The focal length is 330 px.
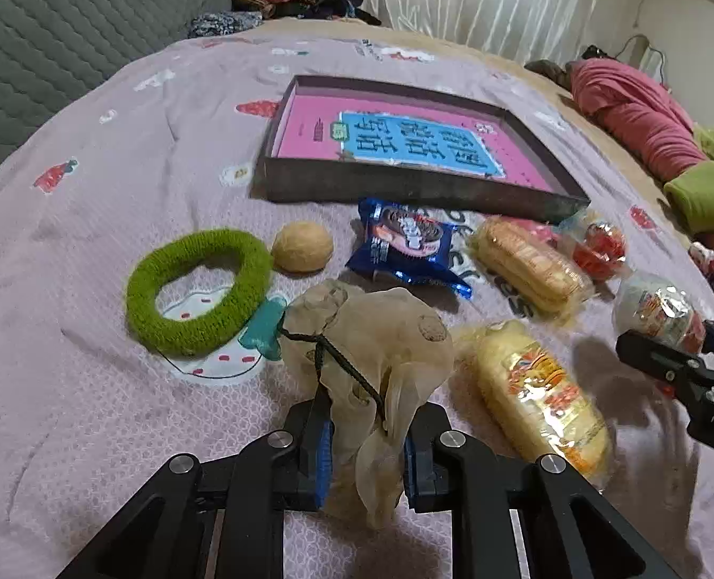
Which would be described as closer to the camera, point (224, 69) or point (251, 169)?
point (251, 169)

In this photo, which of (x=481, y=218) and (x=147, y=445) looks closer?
(x=147, y=445)

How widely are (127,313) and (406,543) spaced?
0.171 meters

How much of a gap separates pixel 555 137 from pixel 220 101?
514 mm

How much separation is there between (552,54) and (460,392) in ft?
10.924

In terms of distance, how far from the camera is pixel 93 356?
0.125m

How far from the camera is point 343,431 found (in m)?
0.087

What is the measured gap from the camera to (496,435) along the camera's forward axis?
12.8cm

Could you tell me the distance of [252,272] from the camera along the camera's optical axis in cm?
16.0

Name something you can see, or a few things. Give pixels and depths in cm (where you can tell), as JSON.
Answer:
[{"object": "pale lilac bedspread", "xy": [83, 353]}, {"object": "pink blanket", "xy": [640, 114]}, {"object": "green knitted ring", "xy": [199, 294]}, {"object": "grey quilted headboard", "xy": [57, 35]}, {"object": "beige gauze pouch", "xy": [375, 331], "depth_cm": 9.3}]

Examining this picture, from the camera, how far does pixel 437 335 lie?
9.3cm

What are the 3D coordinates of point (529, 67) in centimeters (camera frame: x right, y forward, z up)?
(93.6, 131.7, 124.2)

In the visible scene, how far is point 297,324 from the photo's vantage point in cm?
10.4

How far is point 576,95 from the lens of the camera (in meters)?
0.719

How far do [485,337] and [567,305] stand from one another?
81mm

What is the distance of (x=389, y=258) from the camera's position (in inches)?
7.03

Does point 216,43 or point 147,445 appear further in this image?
point 216,43

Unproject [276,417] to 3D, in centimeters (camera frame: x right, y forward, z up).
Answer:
(-3.4, 12.8, -5.4)
